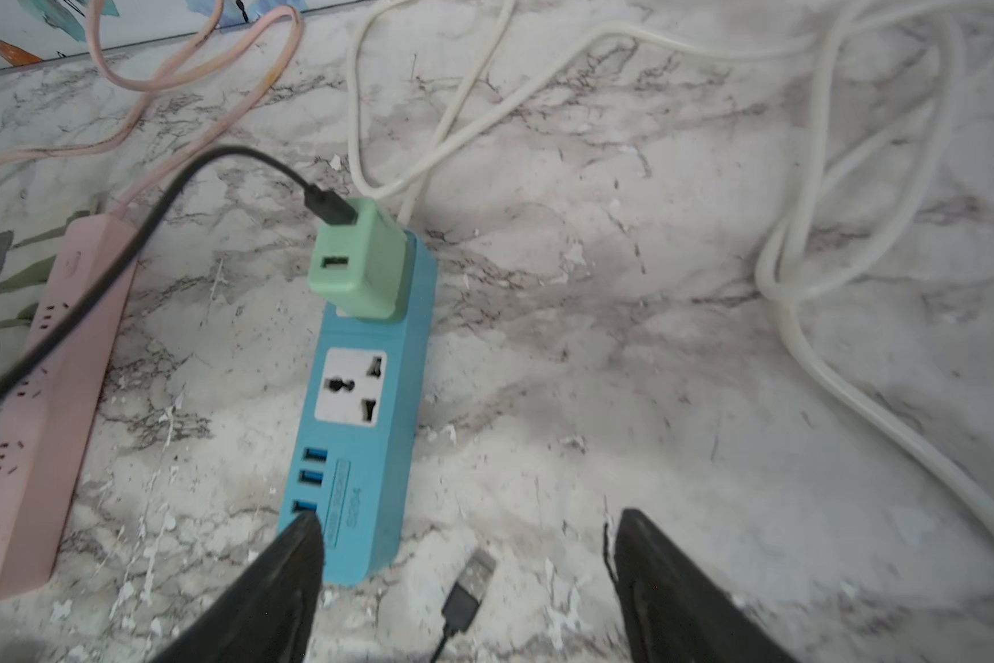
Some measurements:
**Question:** Taking error as where the robot ended minus where it should be, in image x increasing rightward: if it should be at the pink power strip but ended at the green charger block seen at x=358, y=258, is the error negative or positive?
**Answer:** positive

**Question:** If the green charger block seen at x=358, y=258 were turned to face the pink power strip, would it be facing to the right or left in the photo?
**Answer:** left

**Question:** If the photo were read like a map with north at the top, which of the green charger block seen at x=358, y=258 or the pink power strip would be further south?
**Answer:** the pink power strip

**Question:** In top-left-origin pixel coordinates, would checking whether the y of the pink power strip is below the y of the green charger block seen at x=358, y=258 numerically return true?
**Answer:** no

